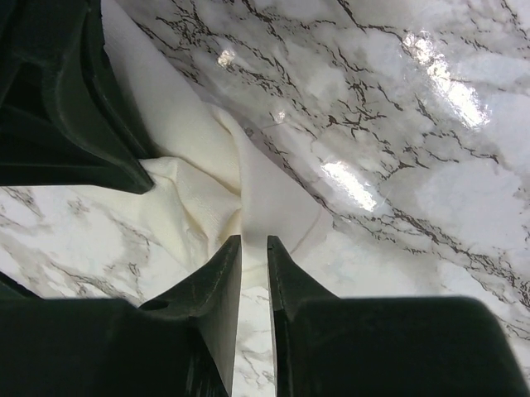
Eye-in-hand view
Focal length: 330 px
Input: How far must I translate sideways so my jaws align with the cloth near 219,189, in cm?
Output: Left by 1.8 centimeters
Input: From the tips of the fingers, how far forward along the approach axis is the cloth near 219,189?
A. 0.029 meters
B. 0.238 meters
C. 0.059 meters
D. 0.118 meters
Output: A.
